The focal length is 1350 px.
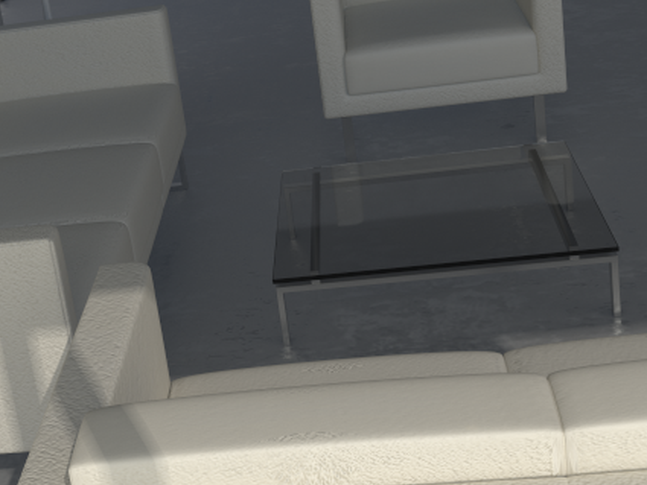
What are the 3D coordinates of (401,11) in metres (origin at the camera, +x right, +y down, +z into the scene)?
(0.26, -0.77, 4.52)

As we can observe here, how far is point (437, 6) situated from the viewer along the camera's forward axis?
451 centimetres

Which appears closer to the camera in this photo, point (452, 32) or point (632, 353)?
point (632, 353)

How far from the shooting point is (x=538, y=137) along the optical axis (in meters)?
4.32

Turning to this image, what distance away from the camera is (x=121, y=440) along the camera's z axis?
161 centimetres

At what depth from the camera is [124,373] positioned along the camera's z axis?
1956 millimetres

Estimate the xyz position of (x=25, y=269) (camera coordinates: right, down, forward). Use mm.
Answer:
(-545, 51, 2435)

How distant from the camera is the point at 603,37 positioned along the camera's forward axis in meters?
5.33

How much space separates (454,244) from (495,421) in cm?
163

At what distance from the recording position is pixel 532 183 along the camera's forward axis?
3493 mm

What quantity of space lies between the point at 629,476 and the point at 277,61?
419 centimetres

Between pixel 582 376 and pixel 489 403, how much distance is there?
0.12 m

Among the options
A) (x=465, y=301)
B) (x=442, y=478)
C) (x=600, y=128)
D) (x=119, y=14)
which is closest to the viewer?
(x=442, y=478)

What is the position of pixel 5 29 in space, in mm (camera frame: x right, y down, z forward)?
(-987, -662, 4097)

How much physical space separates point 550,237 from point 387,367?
100 cm

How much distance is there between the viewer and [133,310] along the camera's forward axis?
2103mm

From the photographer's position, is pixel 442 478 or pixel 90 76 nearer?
pixel 442 478

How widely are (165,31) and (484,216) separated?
1300 mm

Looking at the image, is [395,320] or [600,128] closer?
[395,320]

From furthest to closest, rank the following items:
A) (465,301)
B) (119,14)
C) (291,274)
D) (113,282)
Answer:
(119,14)
(465,301)
(291,274)
(113,282)

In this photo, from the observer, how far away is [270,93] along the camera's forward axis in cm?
518

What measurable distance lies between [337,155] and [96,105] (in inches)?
34.5

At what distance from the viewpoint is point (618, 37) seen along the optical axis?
5.31 m
